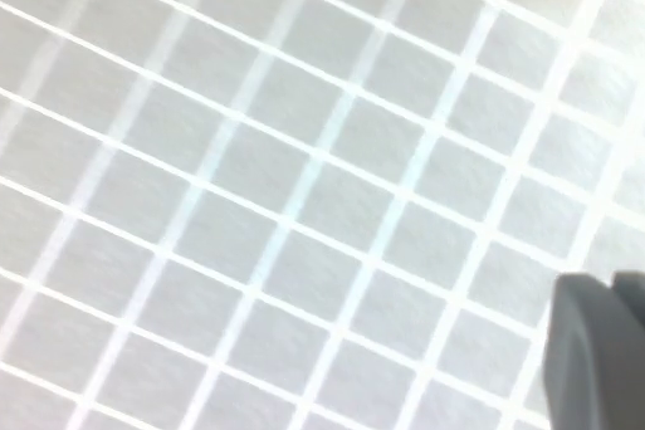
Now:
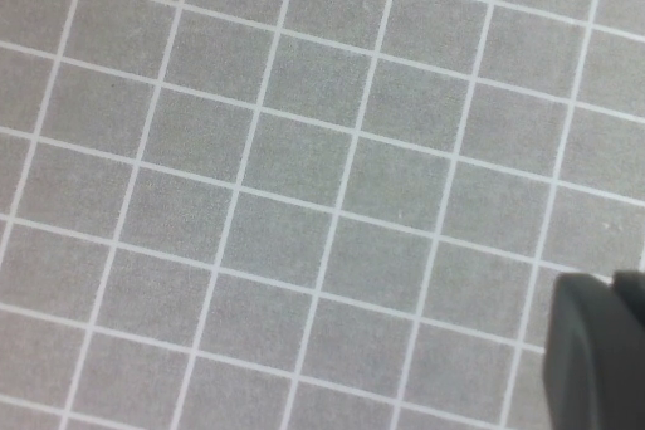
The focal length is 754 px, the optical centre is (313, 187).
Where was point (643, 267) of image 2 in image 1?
hidden
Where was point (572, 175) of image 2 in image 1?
hidden
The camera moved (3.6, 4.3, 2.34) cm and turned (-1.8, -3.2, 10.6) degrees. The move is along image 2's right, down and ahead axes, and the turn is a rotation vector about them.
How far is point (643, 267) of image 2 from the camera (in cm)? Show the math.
In image 1: hidden, so can't triangulate
Depth by eye ≈ 35.4 cm
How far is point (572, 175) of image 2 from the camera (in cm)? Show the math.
In image 1: hidden, so can't triangulate
Depth by eye ≈ 35.7 cm
